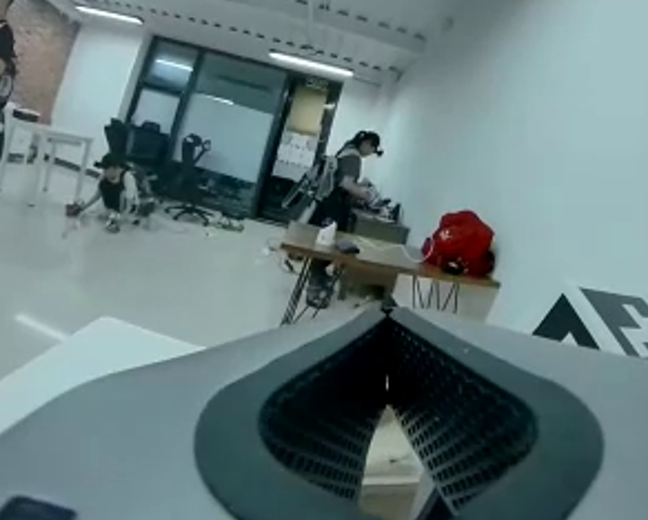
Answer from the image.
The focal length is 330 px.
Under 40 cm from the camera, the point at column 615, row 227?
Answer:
No.
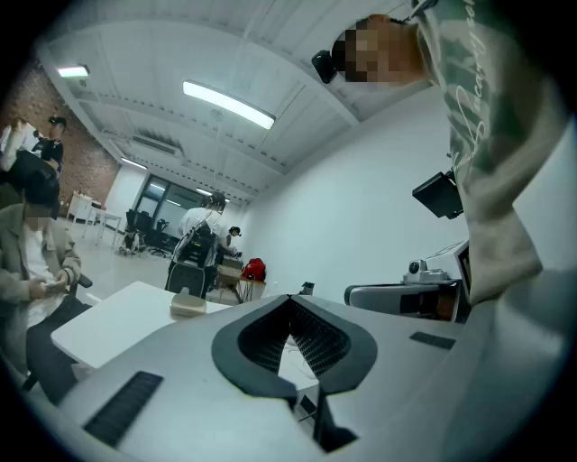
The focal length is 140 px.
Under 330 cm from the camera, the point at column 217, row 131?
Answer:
Yes.
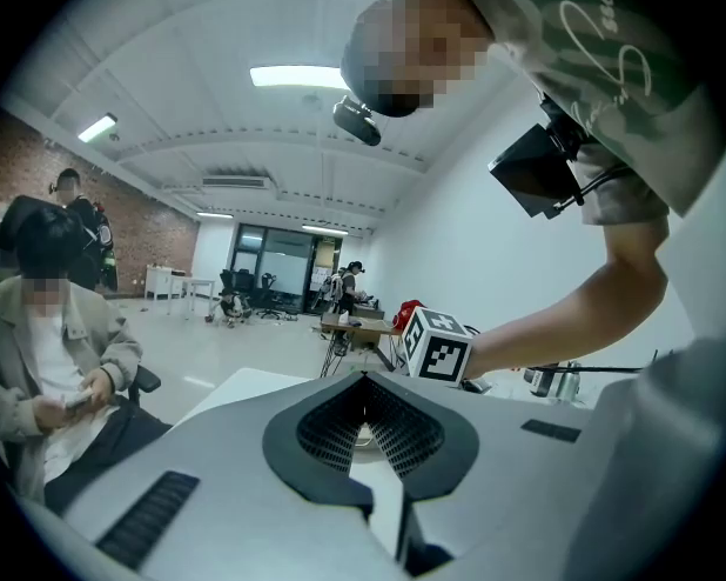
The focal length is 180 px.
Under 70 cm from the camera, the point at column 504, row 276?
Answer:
No.
